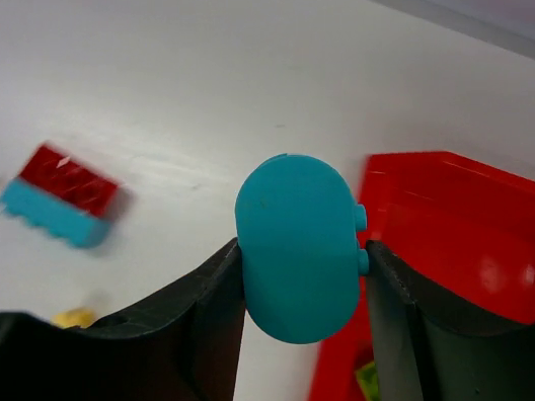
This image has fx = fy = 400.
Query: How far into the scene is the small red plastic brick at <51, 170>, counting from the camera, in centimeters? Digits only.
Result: 27.7
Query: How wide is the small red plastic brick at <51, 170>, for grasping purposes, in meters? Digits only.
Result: 0.027
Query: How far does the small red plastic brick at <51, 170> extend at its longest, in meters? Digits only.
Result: 0.064
